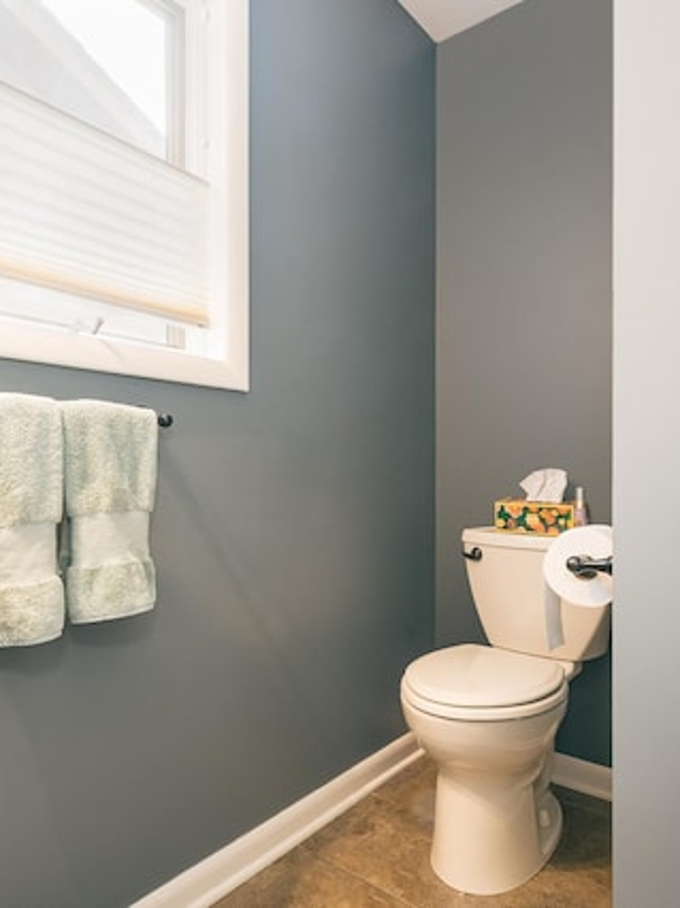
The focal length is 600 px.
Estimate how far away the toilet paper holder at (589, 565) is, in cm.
133.6
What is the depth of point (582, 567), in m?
1.355
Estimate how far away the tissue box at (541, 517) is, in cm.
184.0
